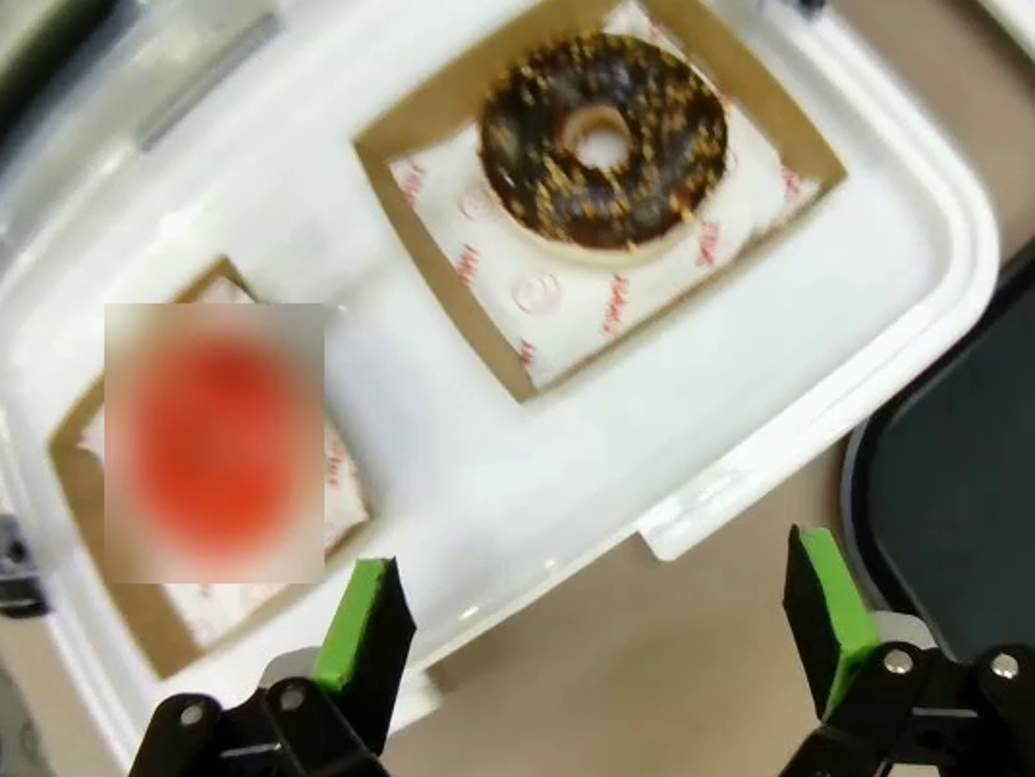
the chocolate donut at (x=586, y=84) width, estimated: 9.2 centimeters
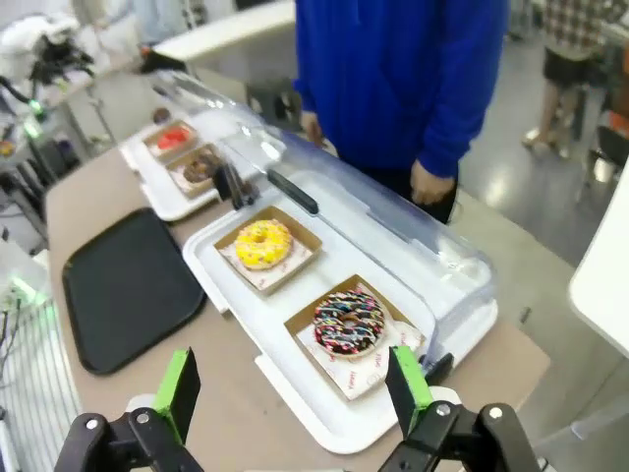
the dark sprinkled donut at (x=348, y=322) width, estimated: 9.0 centimeters
